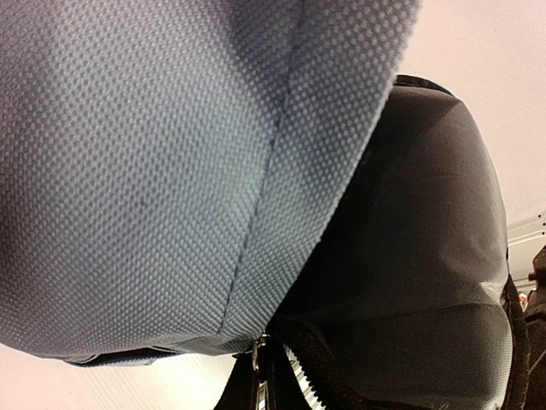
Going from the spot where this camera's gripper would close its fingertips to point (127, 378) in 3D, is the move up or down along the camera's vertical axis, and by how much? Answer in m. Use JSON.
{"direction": "down", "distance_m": 0.139}

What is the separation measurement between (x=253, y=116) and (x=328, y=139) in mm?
19

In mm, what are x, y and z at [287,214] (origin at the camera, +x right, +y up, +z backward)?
(6, -4, -75)

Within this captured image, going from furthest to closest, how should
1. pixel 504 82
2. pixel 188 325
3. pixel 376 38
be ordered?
pixel 504 82 > pixel 188 325 > pixel 376 38

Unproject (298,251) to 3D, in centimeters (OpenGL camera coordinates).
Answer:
(0.9, -1.4, -7.8)

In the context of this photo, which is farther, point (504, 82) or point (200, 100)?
point (504, 82)

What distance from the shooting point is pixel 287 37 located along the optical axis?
0.198ft

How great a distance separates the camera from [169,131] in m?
0.062

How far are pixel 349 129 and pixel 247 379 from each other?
0.225ft

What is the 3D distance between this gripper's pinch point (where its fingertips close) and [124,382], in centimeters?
25.6

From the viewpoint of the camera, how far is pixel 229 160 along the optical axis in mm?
69

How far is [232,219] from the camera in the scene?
73 mm

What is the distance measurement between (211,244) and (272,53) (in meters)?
0.049

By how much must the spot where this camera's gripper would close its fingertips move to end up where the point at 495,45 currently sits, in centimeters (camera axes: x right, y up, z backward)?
(52.7, 40.5, -36.3)

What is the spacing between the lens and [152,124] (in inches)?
2.37

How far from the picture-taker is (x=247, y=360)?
75 millimetres

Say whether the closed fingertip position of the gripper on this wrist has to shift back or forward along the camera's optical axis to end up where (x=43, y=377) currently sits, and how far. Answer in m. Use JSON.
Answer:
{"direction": "forward", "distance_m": 0.103}

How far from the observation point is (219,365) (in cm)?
30.7

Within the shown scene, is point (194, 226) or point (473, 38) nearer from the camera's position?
point (194, 226)

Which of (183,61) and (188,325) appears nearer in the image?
(183,61)

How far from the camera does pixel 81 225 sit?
6.1cm

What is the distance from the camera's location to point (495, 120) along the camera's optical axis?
20.69 inches

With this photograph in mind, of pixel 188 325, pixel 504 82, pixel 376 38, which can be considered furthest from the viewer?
pixel 504 82

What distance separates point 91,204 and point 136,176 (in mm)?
13

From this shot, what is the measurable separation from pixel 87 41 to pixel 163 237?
50 millimetres

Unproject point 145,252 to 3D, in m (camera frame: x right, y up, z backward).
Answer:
(-0.030, -0.013, -0.068)

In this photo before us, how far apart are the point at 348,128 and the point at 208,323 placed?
0.066m
